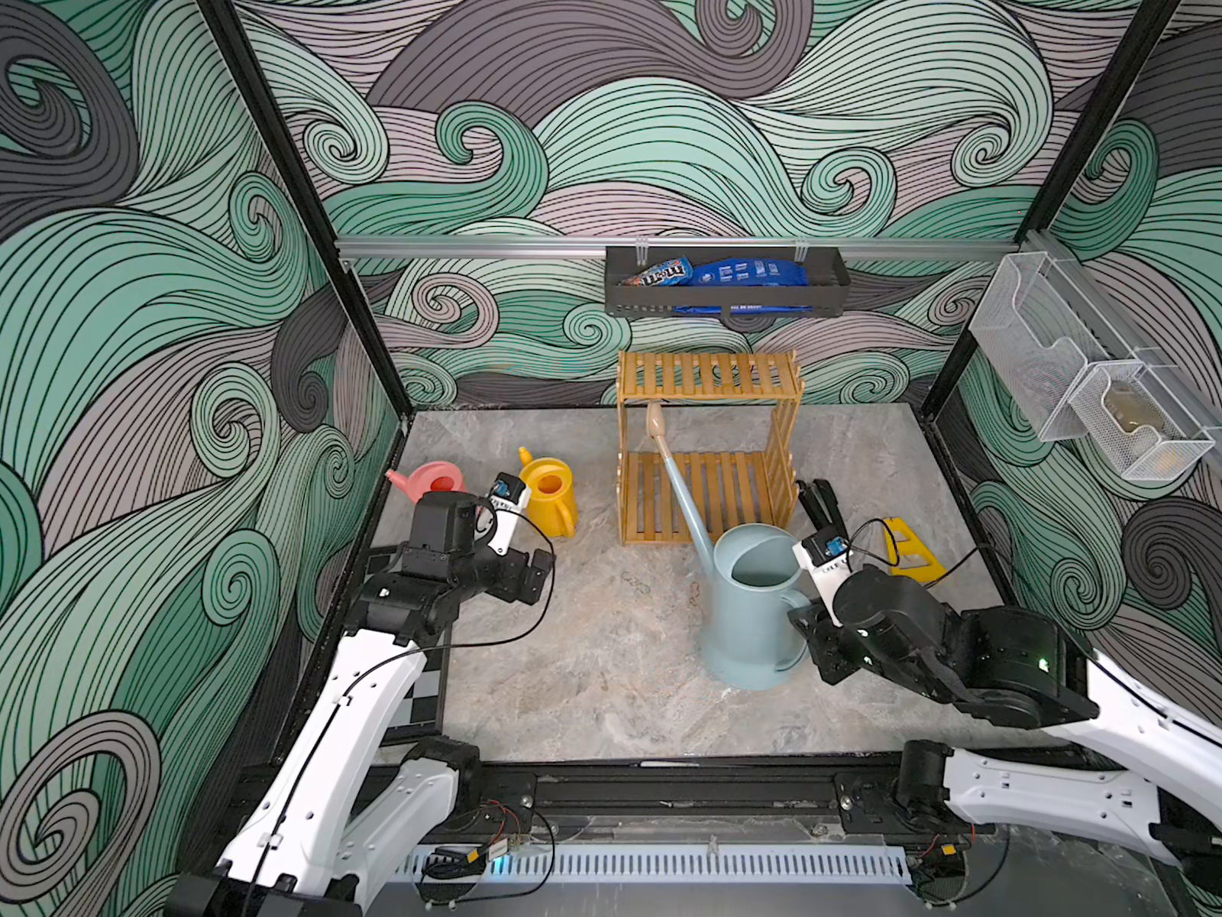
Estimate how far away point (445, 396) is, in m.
1.256
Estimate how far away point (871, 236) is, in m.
0.971
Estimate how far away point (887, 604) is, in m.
0.440
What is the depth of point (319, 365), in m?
0.965
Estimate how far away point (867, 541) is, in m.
1.015
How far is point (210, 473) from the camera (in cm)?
72.2
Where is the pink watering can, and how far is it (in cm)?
(435, 475), 96.9 cm
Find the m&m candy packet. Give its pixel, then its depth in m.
(678, 272), 0.932 m
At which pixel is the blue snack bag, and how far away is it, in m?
(749, 270), 0.934 m
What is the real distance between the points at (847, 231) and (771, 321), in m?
0.215
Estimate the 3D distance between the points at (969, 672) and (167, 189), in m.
0.984
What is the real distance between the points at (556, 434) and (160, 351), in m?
0.678
